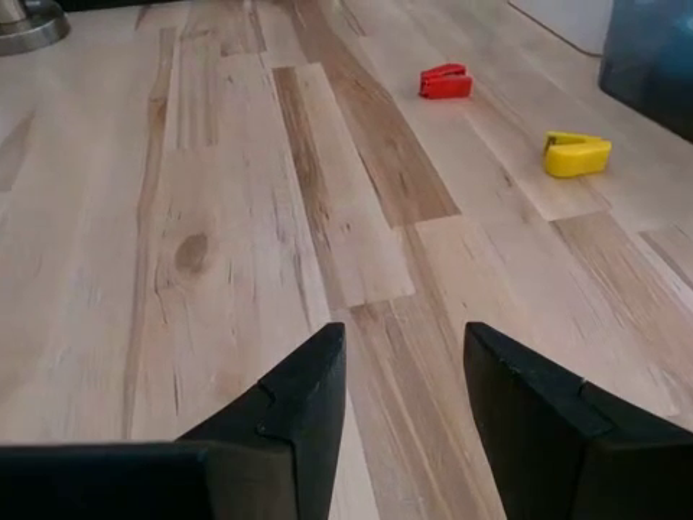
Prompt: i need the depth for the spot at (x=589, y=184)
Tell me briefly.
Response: Approximately 11.2 inches.

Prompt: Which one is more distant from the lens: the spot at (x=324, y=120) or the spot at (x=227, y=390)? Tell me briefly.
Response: That would be the spot at (x=324, y=120).

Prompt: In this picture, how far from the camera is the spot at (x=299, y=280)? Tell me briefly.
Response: 9.5 inches.

